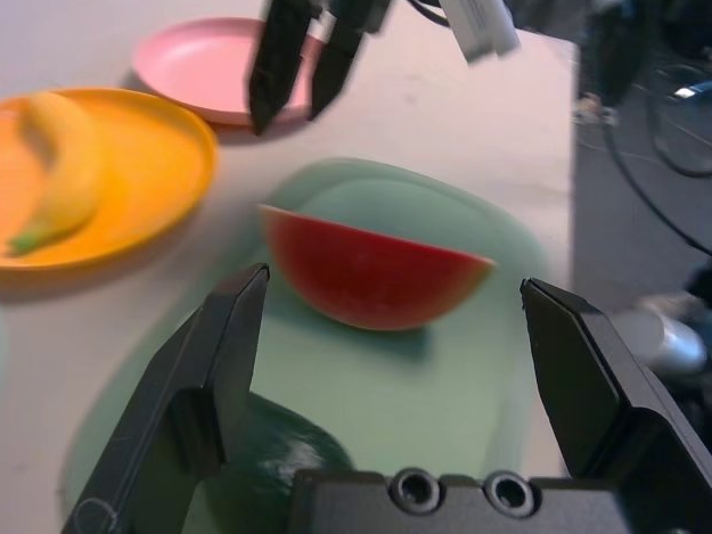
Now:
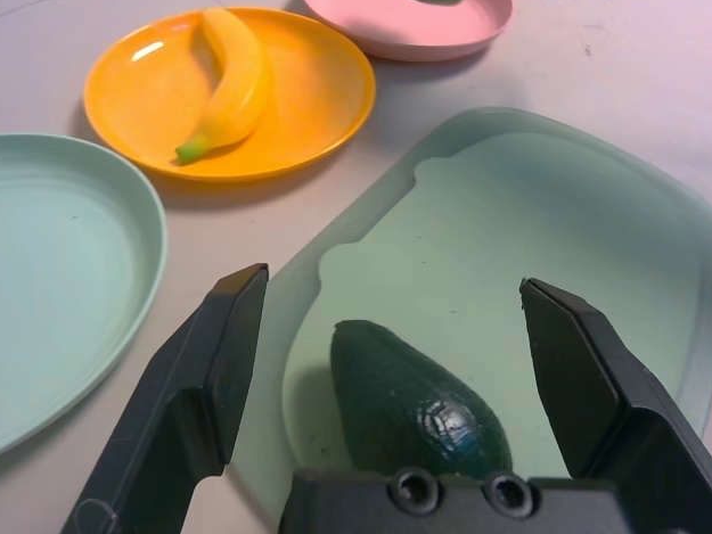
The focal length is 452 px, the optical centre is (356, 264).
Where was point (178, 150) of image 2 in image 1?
[11, 242]
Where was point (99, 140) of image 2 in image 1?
out of view
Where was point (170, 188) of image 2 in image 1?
[7, 283]
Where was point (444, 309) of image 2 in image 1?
[303, 352]
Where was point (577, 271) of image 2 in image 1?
hidden
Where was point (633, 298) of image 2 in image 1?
[468, 310]
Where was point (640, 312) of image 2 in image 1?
[475, 320]
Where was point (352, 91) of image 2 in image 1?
[195, 160]
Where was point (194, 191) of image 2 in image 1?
[34, 281]
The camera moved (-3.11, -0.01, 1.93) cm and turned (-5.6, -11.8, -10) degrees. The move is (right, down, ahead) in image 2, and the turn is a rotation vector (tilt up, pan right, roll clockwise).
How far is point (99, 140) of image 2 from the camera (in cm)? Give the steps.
Same point in image 1: out of view, so can't triangulate
Estimated depth ≈ 31.7 cm
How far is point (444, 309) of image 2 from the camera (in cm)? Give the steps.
Same point in image 1: (303, 352)
Lens distortion: small
Corrected for the turn = (303, 352) rotated by (5.6, 11.8, 10) degrees = (386, 304)
Disparity in x = 386 − 444 = -58 px
Pixels from centre = 386 − 356 = 30 px
Depth = (focal length × move right − pixels from centre × move ahead) / disparity = (452 × (-3.11) − 30 × 1.93) / (-58) = (-1405.72 − 57.9) / (-58) = -1463.62 / (-58) = 25.2 cm
